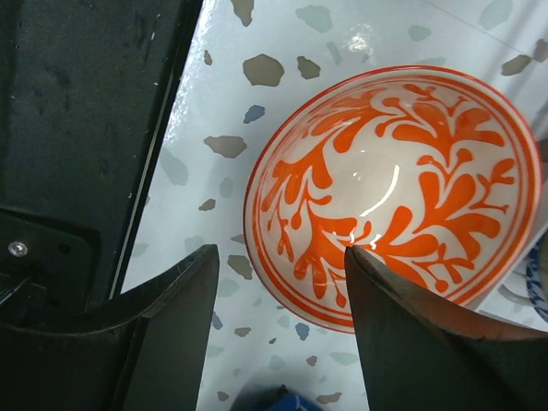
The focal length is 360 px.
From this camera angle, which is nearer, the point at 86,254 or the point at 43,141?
the point at 43,141

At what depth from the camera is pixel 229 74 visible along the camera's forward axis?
171mm

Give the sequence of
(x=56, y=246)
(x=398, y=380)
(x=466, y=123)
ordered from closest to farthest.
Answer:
(x=398, y=380), (x=466, y=123), (x=56, y=246)

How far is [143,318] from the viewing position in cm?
7.6

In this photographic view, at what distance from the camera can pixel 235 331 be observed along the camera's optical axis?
0.24 meters

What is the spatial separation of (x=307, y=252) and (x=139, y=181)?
0.10 m

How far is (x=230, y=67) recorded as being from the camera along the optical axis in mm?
170

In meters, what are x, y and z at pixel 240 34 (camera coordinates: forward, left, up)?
(0.164, 0.015, 0.077)

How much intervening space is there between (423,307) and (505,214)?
0.298 ft

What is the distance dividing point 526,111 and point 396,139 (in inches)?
2.93

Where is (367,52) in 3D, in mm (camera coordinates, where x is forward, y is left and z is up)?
(168, -44, 71)

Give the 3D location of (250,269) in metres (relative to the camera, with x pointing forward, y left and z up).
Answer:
(0.219, 0.014, -0.039)

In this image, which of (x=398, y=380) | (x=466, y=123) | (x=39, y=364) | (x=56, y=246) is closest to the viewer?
(x=39, y=364)

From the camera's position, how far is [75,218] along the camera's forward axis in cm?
19.9

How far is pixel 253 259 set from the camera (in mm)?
144

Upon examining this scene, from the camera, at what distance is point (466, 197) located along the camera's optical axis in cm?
16.2

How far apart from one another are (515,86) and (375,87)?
0.10 metres

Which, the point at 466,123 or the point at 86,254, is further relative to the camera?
the point at 86,254

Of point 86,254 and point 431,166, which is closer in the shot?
point 431,166

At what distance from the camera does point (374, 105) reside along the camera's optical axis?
151 mm

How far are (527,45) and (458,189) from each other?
0.250 ft

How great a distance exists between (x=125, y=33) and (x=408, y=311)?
6.28 inches

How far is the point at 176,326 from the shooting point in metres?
0.09
